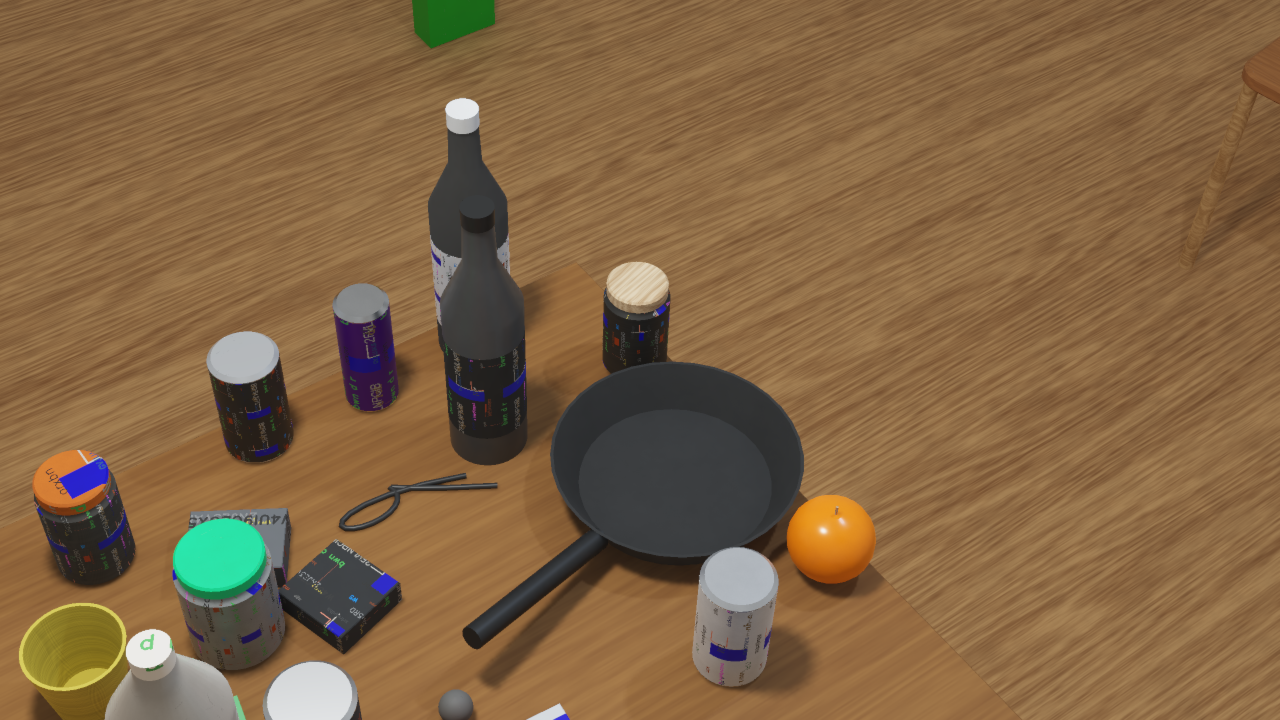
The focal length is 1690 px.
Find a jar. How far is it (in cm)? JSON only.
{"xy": [635, 316], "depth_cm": 164.5}
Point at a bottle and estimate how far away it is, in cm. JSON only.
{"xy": [484, 345], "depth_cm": 151.3}
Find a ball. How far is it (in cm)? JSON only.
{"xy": [455, 705], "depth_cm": 142.1}
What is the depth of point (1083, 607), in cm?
267.5
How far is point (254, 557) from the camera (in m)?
1.41
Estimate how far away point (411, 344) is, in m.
1.74
